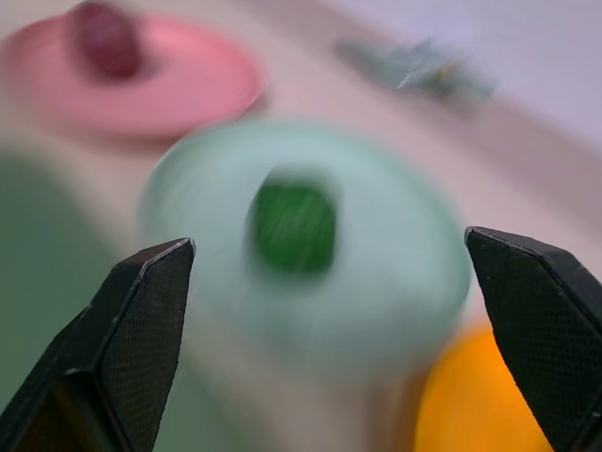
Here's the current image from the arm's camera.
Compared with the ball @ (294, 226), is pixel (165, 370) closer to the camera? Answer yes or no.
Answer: Yes.
